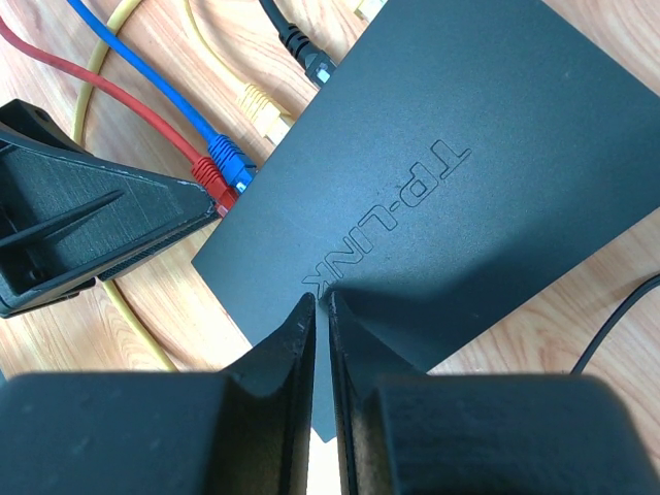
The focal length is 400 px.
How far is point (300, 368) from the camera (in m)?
0.083
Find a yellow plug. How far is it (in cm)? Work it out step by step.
Position in the image: (271, 121)
Edge pixels: (253, 124), (274, 101)
Apparent span = √((274 − 253)² + (124 − 101)²) = 31 px
Real span ≈ 1.4 cm
Depth = focal length × real span ÷ apparent span = 400 × 1.4 ÷ 31 = 18.1 cm
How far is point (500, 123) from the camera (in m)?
0.113
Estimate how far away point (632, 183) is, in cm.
10.1
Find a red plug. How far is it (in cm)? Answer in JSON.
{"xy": [207, 174], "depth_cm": 18.0}
